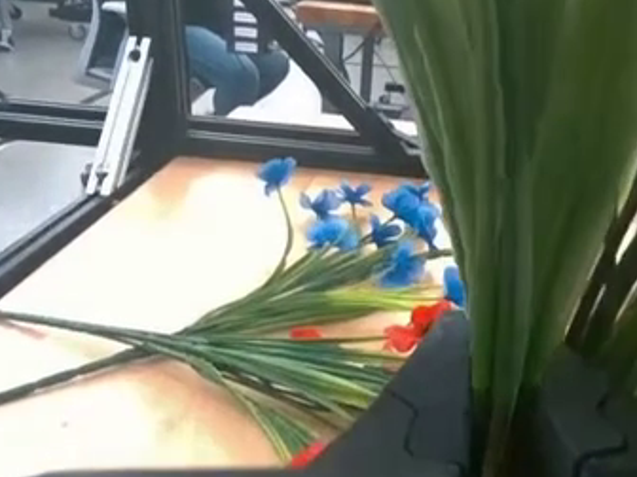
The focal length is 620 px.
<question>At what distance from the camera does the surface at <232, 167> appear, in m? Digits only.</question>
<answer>0.591</answer>
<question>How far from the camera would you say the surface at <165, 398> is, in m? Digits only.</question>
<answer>0.312</answer>
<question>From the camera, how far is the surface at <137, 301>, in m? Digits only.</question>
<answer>0.390</answer>
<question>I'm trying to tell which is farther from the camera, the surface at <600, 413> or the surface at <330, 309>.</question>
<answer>surface at <330, 309></answer>
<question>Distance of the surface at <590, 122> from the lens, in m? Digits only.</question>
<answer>0.068</answer>
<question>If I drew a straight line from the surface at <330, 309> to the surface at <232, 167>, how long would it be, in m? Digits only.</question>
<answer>0.261</answer>
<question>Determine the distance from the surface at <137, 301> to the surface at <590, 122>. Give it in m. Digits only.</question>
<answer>0.354</answer>
